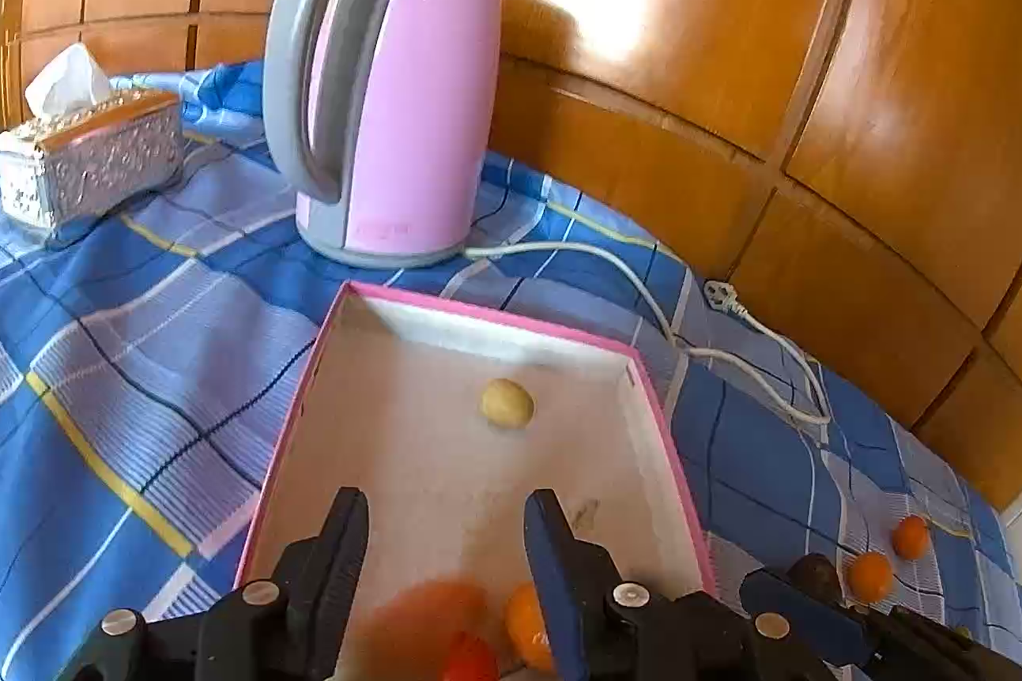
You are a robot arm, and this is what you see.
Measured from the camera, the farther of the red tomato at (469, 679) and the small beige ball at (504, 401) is the small beige ball.
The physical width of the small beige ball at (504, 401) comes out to three centimetres.
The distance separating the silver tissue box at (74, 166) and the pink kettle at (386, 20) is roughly twenty-seven centimetres.
